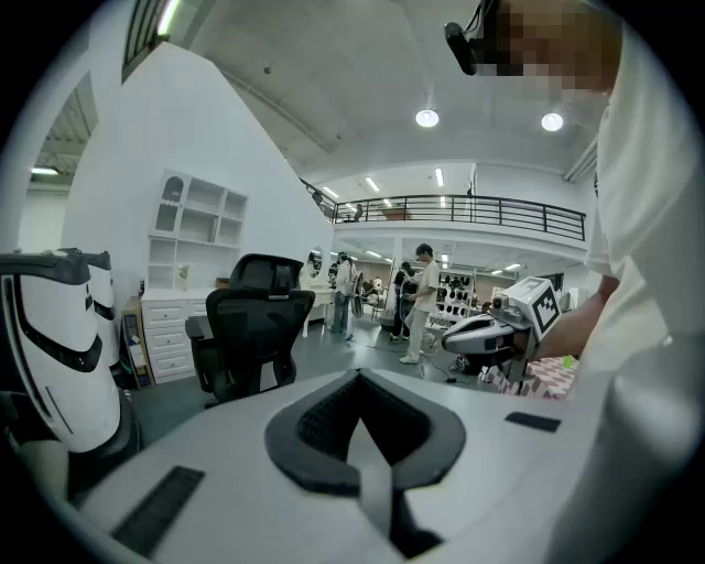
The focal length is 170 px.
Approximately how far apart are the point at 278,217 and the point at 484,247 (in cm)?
484.5

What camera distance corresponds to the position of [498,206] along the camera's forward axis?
10.978 feet

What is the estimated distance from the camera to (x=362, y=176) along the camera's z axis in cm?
667.9

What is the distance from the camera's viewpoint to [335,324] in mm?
3187

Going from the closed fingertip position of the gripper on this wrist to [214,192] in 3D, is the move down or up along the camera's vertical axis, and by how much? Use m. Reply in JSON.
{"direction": "up", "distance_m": 1.085}

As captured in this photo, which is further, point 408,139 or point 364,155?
point 364,155

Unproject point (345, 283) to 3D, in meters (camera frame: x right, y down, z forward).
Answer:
(-0.164, 0.008, 2.914)

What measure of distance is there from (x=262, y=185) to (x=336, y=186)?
6530mm

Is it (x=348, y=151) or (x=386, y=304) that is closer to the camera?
(x=386, y=304)

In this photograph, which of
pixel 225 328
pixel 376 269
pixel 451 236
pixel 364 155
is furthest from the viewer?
pixel 376 269

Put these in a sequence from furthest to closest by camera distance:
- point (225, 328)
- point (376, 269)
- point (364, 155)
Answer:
1. point (376, 269)
2. point (364, 155)
3. point (225, 328)

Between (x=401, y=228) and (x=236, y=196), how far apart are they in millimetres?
4025

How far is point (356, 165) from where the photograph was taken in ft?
18.41

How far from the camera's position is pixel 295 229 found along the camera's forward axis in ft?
8.42

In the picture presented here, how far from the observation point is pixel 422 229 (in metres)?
4.23

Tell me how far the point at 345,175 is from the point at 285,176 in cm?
466.5

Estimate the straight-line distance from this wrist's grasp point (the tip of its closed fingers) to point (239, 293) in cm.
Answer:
62.1

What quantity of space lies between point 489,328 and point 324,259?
3352 millimetres

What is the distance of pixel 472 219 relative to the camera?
3.85 m

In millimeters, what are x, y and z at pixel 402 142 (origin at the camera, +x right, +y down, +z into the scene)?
(1575, -4631, 4384)

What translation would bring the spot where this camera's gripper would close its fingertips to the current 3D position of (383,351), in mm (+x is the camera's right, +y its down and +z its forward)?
(459, 1048, 2412)

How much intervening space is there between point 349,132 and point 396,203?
10.249 feet

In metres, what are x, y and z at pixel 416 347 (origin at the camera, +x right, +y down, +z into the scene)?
(0.878, 0.910, 2.178)

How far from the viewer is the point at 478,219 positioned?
3.73 meters

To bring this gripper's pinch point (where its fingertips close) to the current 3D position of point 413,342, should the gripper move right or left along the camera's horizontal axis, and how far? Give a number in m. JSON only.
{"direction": "right", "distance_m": 0.824}

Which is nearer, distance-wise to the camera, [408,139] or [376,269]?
[408,139]

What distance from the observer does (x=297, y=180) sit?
8.156ft
